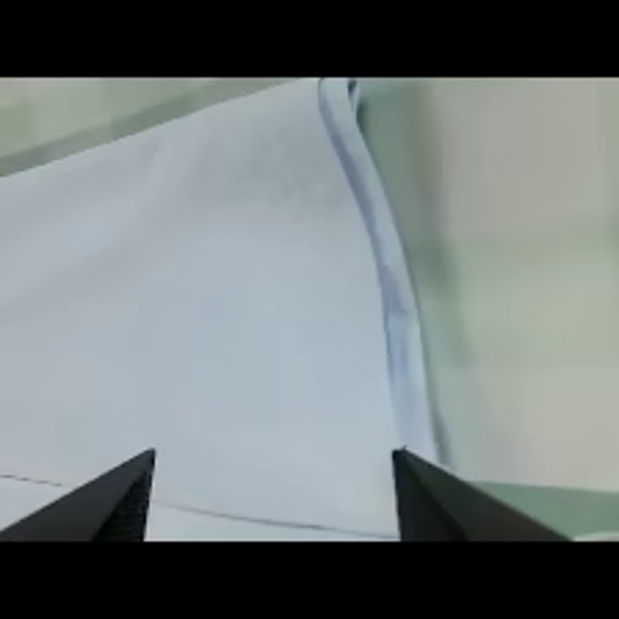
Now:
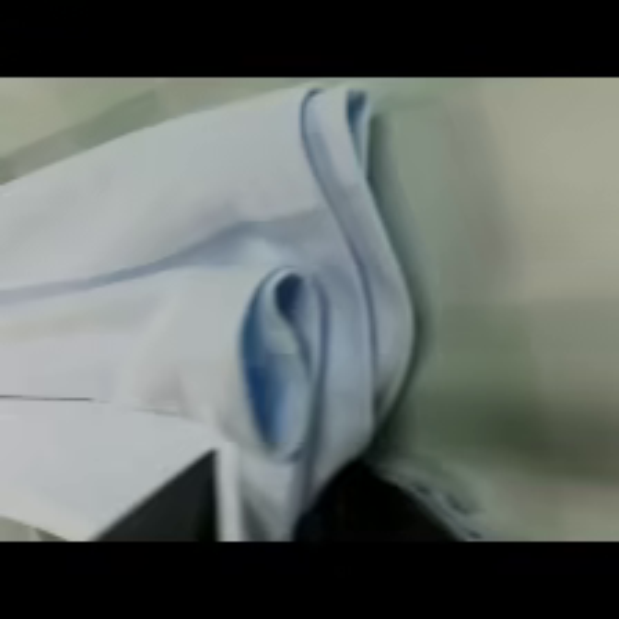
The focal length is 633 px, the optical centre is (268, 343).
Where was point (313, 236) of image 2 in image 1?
[329, 198]
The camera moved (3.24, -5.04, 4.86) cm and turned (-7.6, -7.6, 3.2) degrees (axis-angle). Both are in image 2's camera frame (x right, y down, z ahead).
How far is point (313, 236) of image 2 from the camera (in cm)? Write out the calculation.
Match in image 1: (329, 198)
Lens distortion: small
Corrected for the turn = (329, 198) rotated by (7.6, 7.6, -3.2) degrees = (409, 96)
Disparity in y = 96 − 236 = -140 px
Pixels from centre = 96 − 343 = -247 px
Depth = (focal length × move down − pixels from centre × move ahead) / disparity = (633 × (-5.04) − (-247) × 4.86) / (-140) = (-3190.32 − (-1200.42)) / (-140) = -1989.9 / (-140) = 14.2 cm
